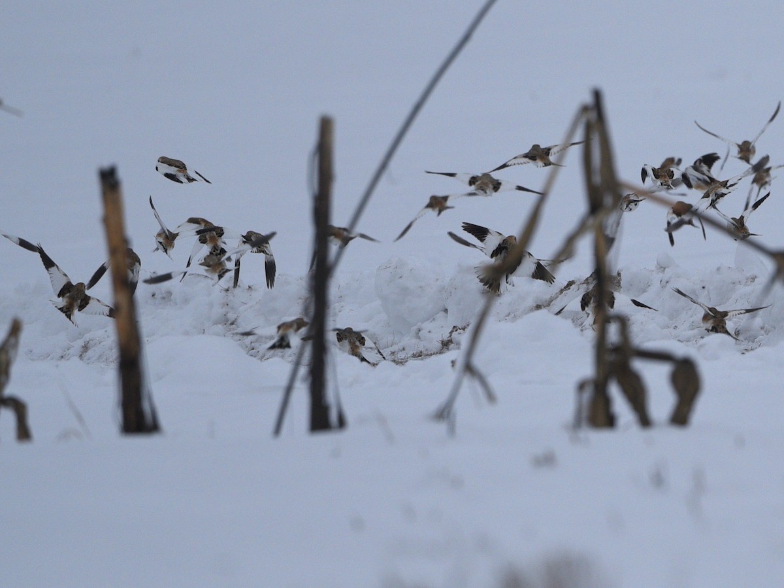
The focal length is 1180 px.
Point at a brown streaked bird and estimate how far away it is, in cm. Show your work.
Position in the image: (483, 184)
Edge pixels: (424, 172), (541, 194)
Size in the image = √((541 − 424)² + (194 − 172)²) = 119 px
Actual size ≈ 30.3 cm
Depth = focal length × actual size ÷ size in the image = 1180 × 30.3 ÷ 119 = 300.5 cm
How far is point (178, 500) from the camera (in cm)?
171.3
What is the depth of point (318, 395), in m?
1.88
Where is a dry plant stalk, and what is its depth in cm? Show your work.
Position in the image: (498, 273)
Edge pixels: (440, 419), (583, 106)
Size in the image = √((583 − 440)² + (419 − 106)²) = 344 px
Actual size ≈ 52.4 cm
Depth = focal length × actual size ÷ size in the image = 1180 × 52.4 ÷ 344 = 179.7 cm
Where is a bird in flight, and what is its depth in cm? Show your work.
Position in the image: (177, 171)
Edge pixels: (157, 163), (211, 183)
Size in the image = √((211 − 157)² + (183 − 163)²) = 58 px
Actual size ≈ 17.8 cm
Depth = focal length × actual size ÷ size in the image = 1180 × 17.8 ÷ 58 = 362.1 cm
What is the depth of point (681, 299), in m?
4.24
